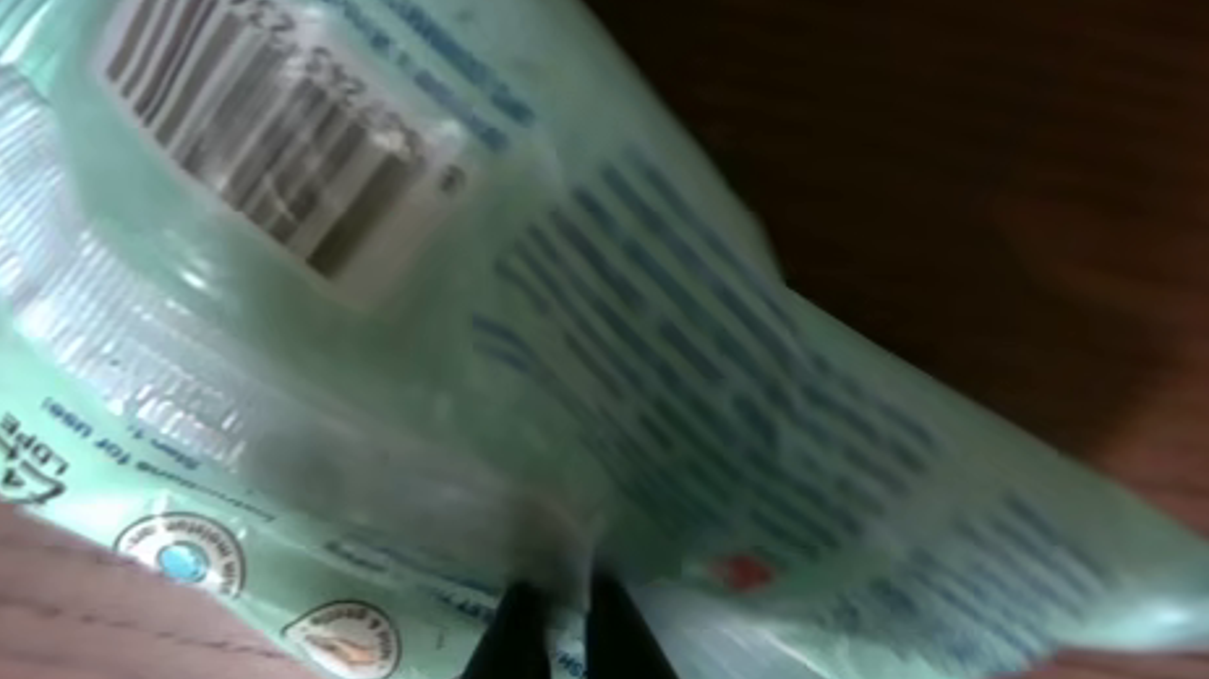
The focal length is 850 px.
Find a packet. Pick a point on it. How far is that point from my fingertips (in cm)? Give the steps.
Where the fingertips would meet: pixel (546, 654), depth ≈ 9.5 cm
Packet: pixel (361, 246), depth ≈ 8.5 cm
Ahead = object depth - fingertip depth = 8.5 - 9.5 = -1.0 cm
Right of the fingertips ≈ -1.8 cm
Down from the fingertips ≈ -4.5 cm
Total distance = √(ahead² + right² + down²) = √((-1.0)² + (-1.8)² + (-4.5)²) = 4.9 cm
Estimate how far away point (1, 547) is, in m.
0.104
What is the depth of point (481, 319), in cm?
8.9
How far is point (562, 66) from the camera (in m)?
0.081
